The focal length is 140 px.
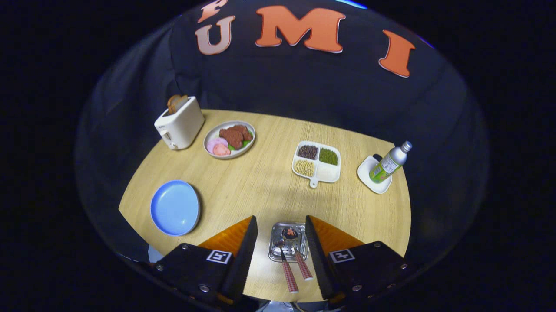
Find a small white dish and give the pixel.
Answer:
(366, 180)

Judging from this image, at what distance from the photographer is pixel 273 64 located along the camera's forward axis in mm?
474

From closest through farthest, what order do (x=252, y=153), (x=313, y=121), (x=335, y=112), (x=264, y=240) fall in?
(x=264, y=240) < (x=252, y=153) < (x=335, y=112) < (x=313, y=121)

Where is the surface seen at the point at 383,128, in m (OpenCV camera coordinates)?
(0.523, -0.197, 0.577)

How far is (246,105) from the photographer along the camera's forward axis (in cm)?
72.2

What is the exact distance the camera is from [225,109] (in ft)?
2.573

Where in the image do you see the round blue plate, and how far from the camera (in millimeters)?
(175, 207), 327 millimeters

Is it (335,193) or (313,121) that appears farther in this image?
(313,121)

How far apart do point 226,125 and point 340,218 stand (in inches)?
22.79

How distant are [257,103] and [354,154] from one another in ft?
1.803

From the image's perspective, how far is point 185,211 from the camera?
0.325m

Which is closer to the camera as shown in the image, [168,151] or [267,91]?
[168,151]

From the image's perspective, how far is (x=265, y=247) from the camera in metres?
0.279

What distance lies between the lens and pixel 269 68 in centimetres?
49.7

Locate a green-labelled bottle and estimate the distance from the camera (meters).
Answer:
(390, 162), 0.305 meters

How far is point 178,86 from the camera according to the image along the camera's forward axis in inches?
26.65

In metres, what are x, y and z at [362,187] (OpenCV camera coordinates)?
(0.250, 0.092, 0.383)

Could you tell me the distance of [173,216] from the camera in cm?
30.8

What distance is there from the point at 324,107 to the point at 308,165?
0.374 metres

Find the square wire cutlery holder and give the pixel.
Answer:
(278, 253)

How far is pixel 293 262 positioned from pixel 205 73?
1.034 meters
